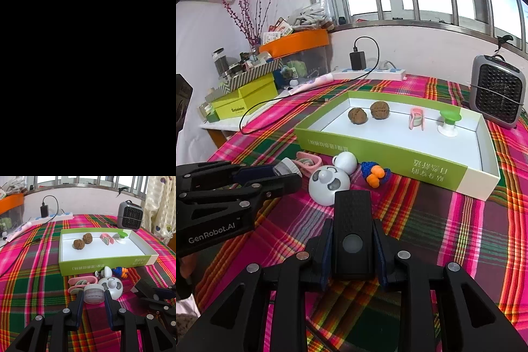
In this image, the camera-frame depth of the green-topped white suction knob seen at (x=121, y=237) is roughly 26.3 cm.
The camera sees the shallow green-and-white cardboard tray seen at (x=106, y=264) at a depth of 16.7 cm.
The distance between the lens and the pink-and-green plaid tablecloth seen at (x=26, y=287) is 14.4 cm.
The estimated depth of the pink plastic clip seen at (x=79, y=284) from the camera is 14.9 cm.
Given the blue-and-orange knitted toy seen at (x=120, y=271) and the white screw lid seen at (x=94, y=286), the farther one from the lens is the blue-and-orange knitted toy.
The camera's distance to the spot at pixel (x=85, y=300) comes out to 10.8 cm.
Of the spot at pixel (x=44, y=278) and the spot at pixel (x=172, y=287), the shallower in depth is the spot at pixel (x=172, y=287).
